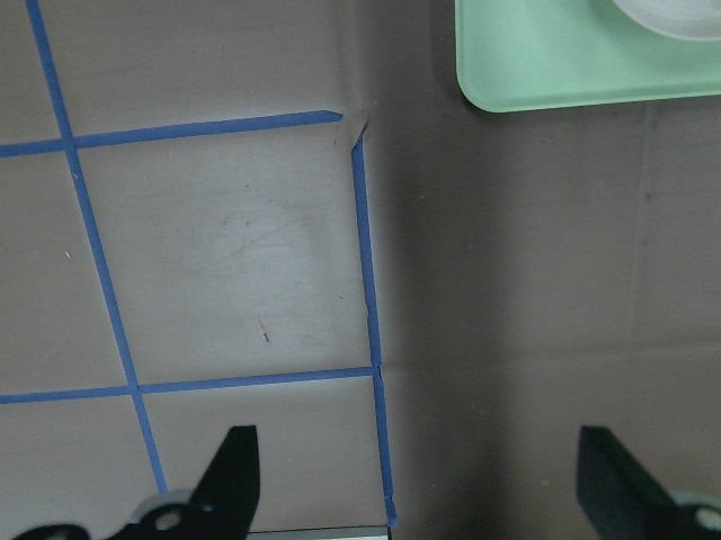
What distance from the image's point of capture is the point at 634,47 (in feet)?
1.35

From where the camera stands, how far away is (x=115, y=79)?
42.4cm

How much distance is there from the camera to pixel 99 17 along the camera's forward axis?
1.344 ft

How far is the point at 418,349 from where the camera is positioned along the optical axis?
0.50m

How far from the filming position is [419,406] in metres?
0.52

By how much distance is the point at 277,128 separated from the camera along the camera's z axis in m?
0.44

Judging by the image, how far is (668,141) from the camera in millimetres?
436

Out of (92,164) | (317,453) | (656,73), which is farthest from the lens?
(317,453)

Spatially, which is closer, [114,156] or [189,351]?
[114,156]

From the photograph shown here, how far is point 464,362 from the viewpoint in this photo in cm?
50.3

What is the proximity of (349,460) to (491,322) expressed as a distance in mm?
207

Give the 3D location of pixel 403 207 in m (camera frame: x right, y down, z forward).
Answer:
(0.034, -0.054, 0.456)

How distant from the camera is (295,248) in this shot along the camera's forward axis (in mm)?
467

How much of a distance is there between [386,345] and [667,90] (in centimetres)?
32.3

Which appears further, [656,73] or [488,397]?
[488,397]

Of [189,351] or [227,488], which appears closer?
[227,488]

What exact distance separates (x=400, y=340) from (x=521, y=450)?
0.582ft

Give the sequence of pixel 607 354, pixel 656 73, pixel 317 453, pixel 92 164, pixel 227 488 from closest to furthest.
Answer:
pixel 227 488 < pixel 656 73 < pixel 92 164 < pixel 607 354 < pixel 317 453

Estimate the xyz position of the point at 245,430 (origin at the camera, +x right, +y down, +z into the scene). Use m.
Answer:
(-0.033, 0.045, 0.144)

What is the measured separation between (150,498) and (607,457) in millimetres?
543

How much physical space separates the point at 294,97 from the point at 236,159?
2.84 inches

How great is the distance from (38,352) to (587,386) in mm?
535

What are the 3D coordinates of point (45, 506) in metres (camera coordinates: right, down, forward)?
(-0.348, 0.259, 0.563)
